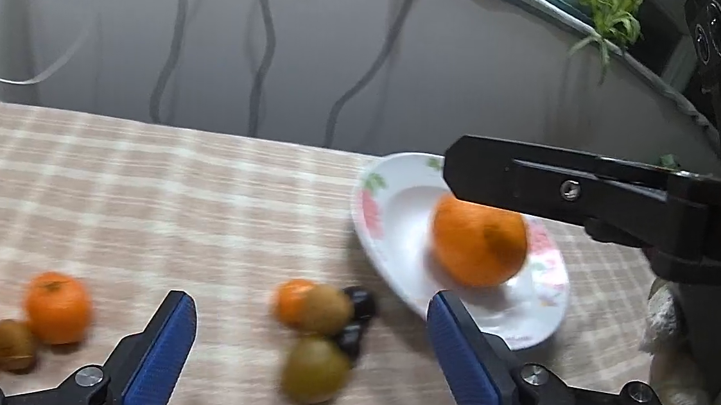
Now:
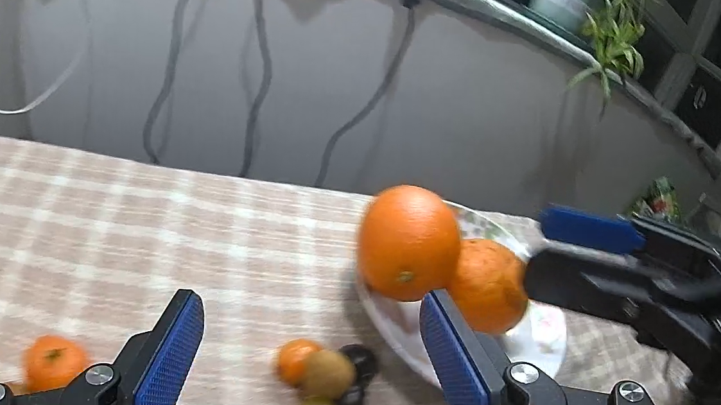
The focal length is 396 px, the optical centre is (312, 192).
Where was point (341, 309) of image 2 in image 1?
[341, 256]
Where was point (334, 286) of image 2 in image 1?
[335, 235]
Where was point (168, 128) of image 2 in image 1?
[175, 96]
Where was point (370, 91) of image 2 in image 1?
[373, 60]
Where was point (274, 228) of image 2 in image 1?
[275, 181]
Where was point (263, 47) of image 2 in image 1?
[267, 18]
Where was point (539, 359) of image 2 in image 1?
[540, 314]
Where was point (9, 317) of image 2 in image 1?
[15, 262]
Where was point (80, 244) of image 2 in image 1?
[86, 194]
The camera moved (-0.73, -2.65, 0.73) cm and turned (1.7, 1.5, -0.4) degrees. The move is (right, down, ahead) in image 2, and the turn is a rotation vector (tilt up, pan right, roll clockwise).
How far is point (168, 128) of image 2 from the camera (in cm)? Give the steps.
In image 1: (175, 96)
Lens distortion: too large to triangulate
Depth ≈ 49.1 cm
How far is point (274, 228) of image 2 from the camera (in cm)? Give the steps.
In image 1: (275, 181)
Lens distortion: small
Without the rotation = (275, 181) rotated by (-1.7, -1.5, 0.4) degrees = (265, 192)
Parallax in y = 192 - 228 = -36 px
Pixels from centre = 192 - 192 = 0 px
Depth = (focal length · move down - pixels from centre · move ahead) / parallax = (396 · (-2.65) - 0 · 0.73) / (-36) = (-1049.4 - 0) / (-36) = -1049.4 / (-36) = 29.2 cm
